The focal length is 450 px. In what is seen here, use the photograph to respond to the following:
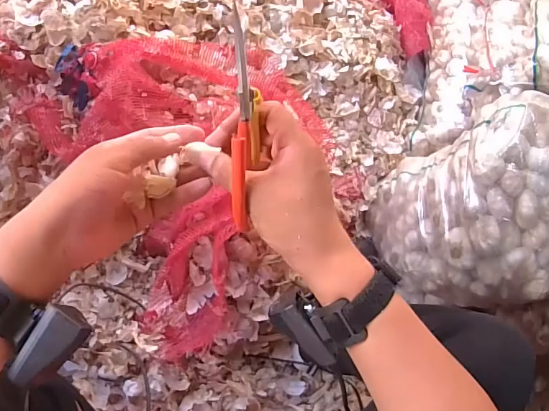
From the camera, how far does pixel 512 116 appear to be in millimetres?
562

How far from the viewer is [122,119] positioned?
27.43 inches

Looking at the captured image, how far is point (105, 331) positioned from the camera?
0.705 meters

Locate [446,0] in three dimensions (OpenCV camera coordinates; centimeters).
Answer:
(45.6, -51.0, 96.7)

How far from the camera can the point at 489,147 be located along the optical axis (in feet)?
1.847

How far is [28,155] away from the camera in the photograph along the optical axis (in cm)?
72.1

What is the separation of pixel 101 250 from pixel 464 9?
1001 mm

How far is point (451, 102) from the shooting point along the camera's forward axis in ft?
2.944

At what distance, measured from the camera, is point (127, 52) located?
68.4 cm

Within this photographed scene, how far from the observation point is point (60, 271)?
0.962ft

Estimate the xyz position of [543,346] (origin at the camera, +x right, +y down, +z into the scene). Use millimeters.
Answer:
(598, 260, 791)

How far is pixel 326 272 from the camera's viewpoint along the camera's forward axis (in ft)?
1.023

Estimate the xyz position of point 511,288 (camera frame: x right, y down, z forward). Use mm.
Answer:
(370, 107, 601)
